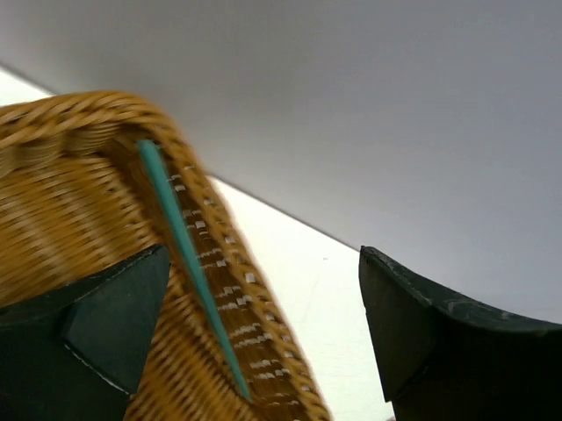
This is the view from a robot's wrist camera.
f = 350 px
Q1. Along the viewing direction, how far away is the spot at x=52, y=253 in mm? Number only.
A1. 182

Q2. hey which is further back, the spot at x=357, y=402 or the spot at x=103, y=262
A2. spot at x=357, y=402

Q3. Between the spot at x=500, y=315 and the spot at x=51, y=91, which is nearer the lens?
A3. spot at x=500, y=315

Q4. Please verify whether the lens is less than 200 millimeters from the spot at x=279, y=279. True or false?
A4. False.

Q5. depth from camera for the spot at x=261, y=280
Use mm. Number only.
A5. 220

